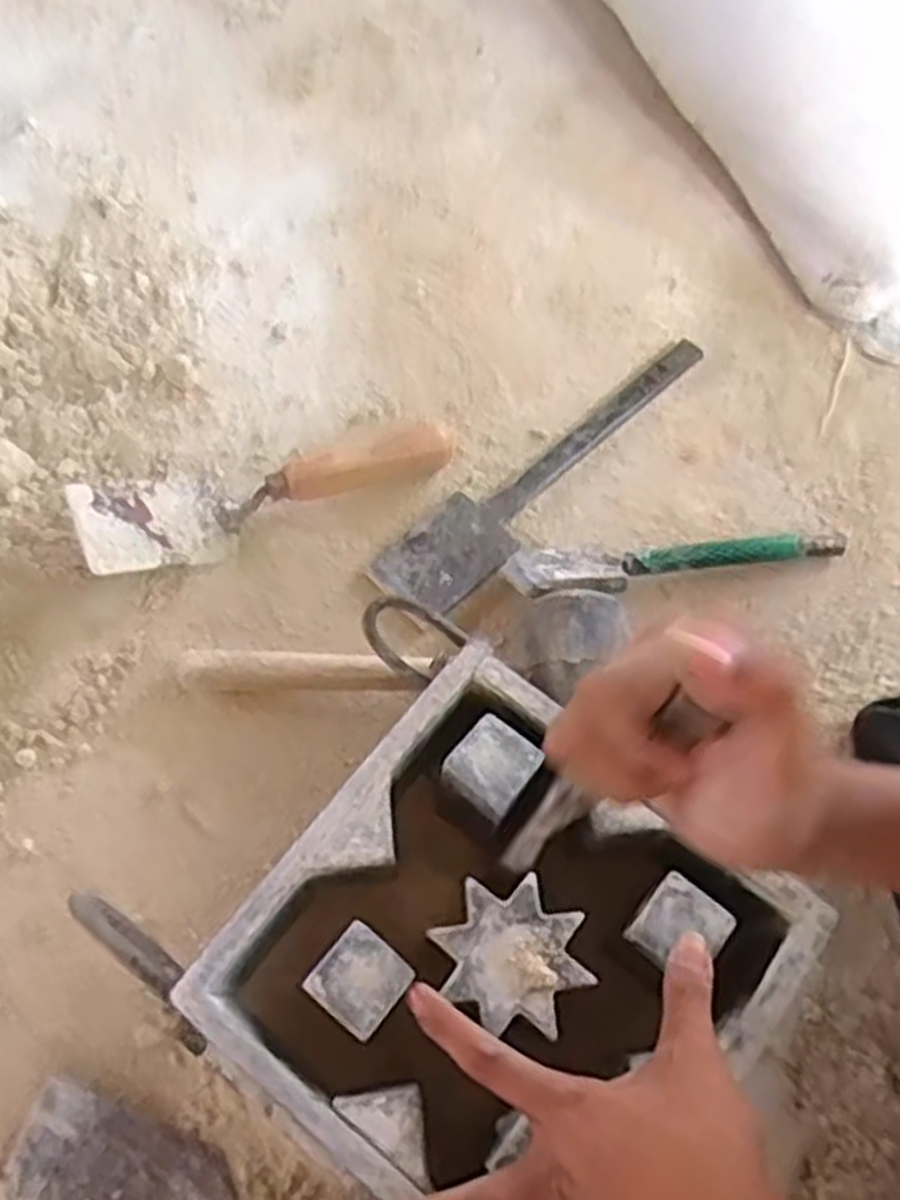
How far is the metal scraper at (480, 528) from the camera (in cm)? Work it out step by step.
Endpoints: (399, 596), (689, 342)
Actual size: about 28.7 cm
Apparent size = sqrt((689 - 399)^2 + (596 - 342)^2) = 386 px
Focal length: about 940 px
Distance = focal length * actual size / apparent size = 940 * 28.7 / 386 = 69.9 cm
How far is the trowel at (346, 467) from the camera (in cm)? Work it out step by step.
Endpoints: (73, 529), (452, 460)
Actual size: about 27.3 cm
Apparent size = sqrt((452 - 73)^2 + (529 - 460)^2) = 385 px
Distance = focal length * actual size / apparent size = 940 * 27.3 / 385 = 66.7 cm
